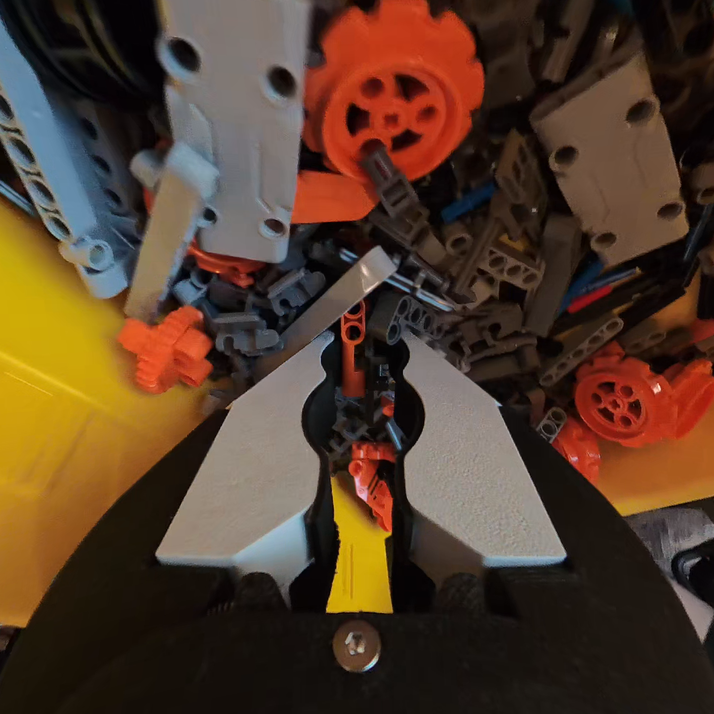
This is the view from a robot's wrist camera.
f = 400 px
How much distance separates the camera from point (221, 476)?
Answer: 3.1in
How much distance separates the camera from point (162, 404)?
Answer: 5.3in
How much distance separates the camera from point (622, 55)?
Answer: 3.4in
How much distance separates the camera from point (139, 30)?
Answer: 3.0in
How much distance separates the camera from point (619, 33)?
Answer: 3.4in
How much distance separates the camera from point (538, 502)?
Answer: 2.8in
